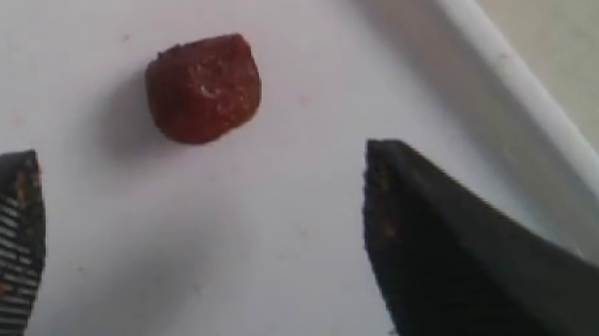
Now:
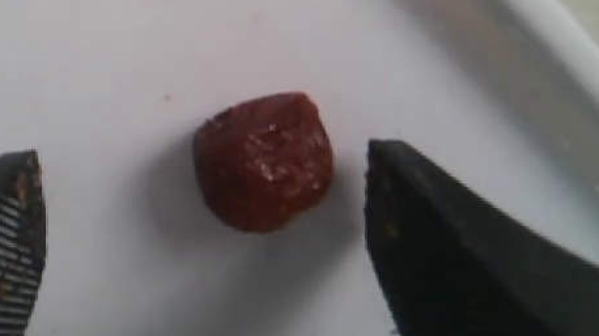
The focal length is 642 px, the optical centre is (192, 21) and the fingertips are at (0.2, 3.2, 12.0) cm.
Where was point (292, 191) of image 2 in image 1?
[227, 110]
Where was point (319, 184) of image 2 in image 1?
[249, 105]
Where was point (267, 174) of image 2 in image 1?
[207, 95]
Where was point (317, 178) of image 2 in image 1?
[247, 100]
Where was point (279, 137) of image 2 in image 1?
[217, 67]
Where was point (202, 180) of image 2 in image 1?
[152, 104]
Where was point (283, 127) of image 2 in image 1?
[220, 58]
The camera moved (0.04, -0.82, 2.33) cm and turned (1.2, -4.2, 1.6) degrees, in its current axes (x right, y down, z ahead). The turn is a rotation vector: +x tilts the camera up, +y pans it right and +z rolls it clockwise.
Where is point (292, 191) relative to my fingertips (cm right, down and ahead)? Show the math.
Same point in image 1: (227, 110)
Lens distortion: small
With the camera's turn undone = (227, 110) rotated by (-1.2, 4.2, -1.6) degrees = (277, 123)
Parallax in y = 123 − 191 = -68 px
Pixels from centre = 123 − 21 = 102 px
Depth = (focal length × move down − pixels from centre × move ahead) ÷ parallax = (642 × (-0.82) − 102 × 2.33) ÷ (-68) = (-526.44 − 237.66) ÷ (-68) = -764.1 ÷ (-68) = 11.2 cm
Right of the camera = (x − centre x) × depth ÷ focal length = (292 − 192) × 11.2 ÷ 642 = 1.7 cm
Down from the camera = (y − centre y) × depth ÷ focal length = (191 − 21) × 11.2 ÷ 642 = 3.0 cm
Offset = (right, down, depth) − fingertips = (1.7, 3.0, 11.2) − (0.2, 3.2, 12.0) = (1.5, -0.2, -0.8) cm
Would closing now pinch that exact spot? yes
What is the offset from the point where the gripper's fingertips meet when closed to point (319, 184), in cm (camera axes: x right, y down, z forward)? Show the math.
Same point in image 1: (249, 105)
Lens distortion: small
With the camera's turn undone = (249, 105) rotated by (-1.2, 4.2, -1.6) degrees = (300, 117)
Parallax in y = 117 − 184 = -67 px
Pixels from centre = 117 − 21 = 96 px
Depth = (focal length × move down − pixels from centre × move ahead) ÷ parallax = (642 × (-0.82) − 96 × 2.33) ÷ (-67) = (-526.44 − 223.68) ÷ (-67) = -750.12 ÷ (-67) = 11.2 cm
Right of the camera = (x − centre x) × depth ÷ focal length = (319 − 192) × 11.2 ÷ 642 = 2.2 cm
Down from the camera = (y − centre y) × depth ÷ focal length = (184 − 21) × 11.2 ÷ 642 = 2.8 cm
Offset = (right, down, depth) − fingertips = (2.2, 2.8, 11.2) − (0.2, 3.2, 12.0) = (2.0, -0.4, -0.8) cm
Would closing now pinch that exact spot? maybe
